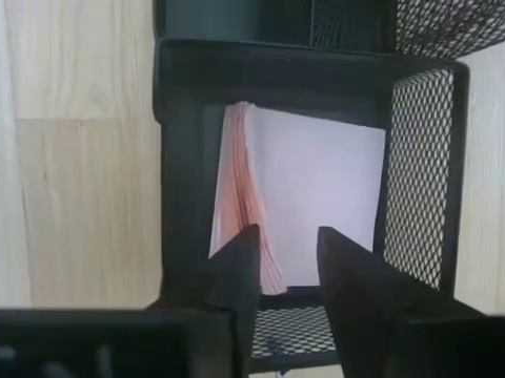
Operator: Compute the distance along the gripper's forward axis from the finger tips to the organizer located at x=398, y=93. Reply in plain English.
Robot: The axial distance from the jaws to the organizer located at x=398, y=93 is 0.056 m.
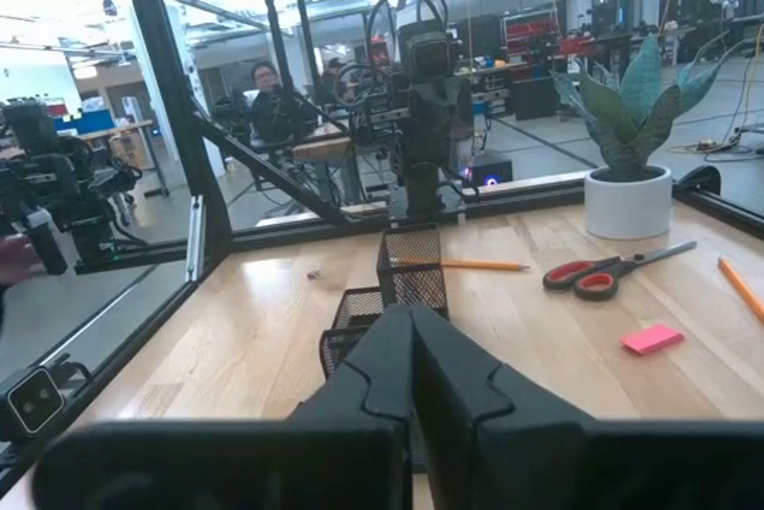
Operator: Compute the distance along the gripper's forward axis from the finger tips to the red-handled scissors. Reply in plain English.
Robot: The axial distance from the jaws to the red-handled scissors is 0.349 m.
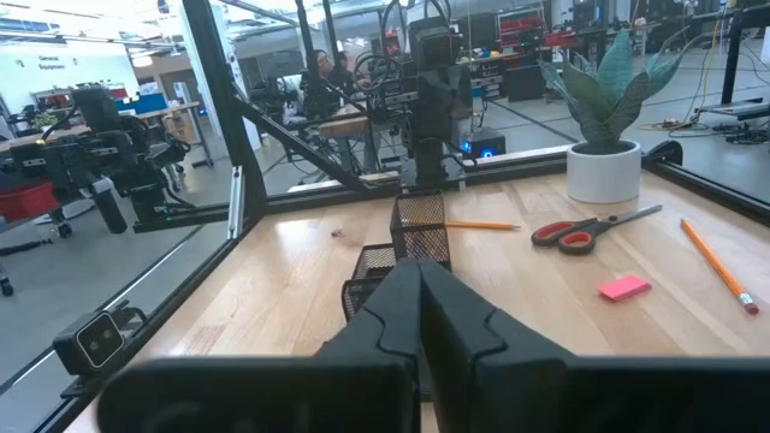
Operator: Compute the distance along the gripper's forward axis from the finger tips to the red-handled scissors. Reply in plain English.
Robot: The axial distance from the jaws to the red-handled scissors is 0.350 m.
